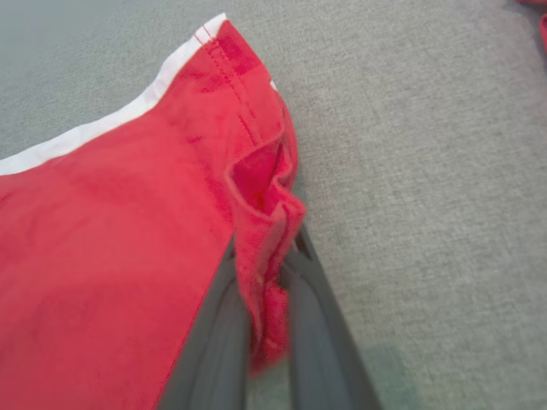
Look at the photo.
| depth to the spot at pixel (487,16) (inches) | 6 |
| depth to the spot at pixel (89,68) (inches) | 10 |
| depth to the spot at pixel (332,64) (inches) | 7 |
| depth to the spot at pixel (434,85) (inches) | 6 |
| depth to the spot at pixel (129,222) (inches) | 6 |
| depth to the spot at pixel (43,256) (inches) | 6 |
